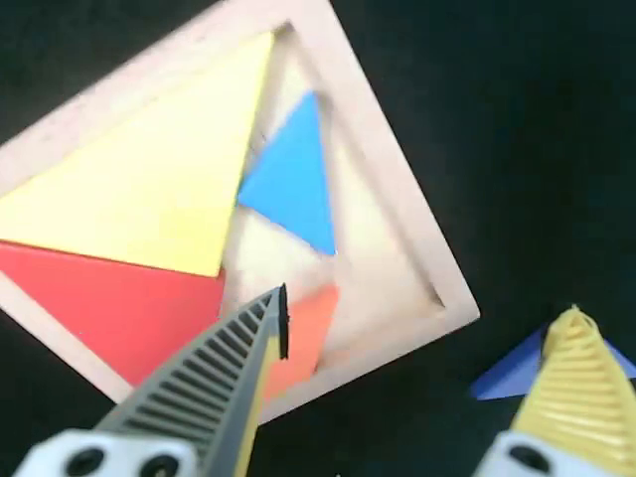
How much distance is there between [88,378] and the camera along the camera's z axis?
14.9cm

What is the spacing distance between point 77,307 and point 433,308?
0.372 ft

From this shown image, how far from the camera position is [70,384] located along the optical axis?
153 millimetres

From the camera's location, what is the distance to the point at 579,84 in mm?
128

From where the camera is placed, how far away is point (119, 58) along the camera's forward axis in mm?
111

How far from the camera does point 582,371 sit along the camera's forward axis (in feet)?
0.325

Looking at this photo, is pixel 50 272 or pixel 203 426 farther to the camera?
pixel 50 272

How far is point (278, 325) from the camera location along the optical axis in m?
0.118

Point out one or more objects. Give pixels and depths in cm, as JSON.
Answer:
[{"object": "smaller light blue triangle", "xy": [293, 189], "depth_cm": 12.7}, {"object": "large red triangle", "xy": [109, 298], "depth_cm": 13.7}, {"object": "large yellow triangle", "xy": [150, 189], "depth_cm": 12.3}]

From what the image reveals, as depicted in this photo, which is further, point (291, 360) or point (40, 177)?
point (291, 360)

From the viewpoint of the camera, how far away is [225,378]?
9.5cm

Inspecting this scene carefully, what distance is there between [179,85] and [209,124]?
12mm

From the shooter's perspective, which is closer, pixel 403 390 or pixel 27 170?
pixel 27 170

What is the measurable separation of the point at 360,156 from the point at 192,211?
0.050 m

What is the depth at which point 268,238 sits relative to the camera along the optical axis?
136 mm

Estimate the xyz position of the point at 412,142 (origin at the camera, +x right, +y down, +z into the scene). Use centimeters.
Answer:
(3.0, -2.6, 13.0)

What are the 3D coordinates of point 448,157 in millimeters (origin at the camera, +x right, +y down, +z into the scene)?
(41, -22, 133)

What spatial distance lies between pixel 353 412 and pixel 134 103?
0.130 meters
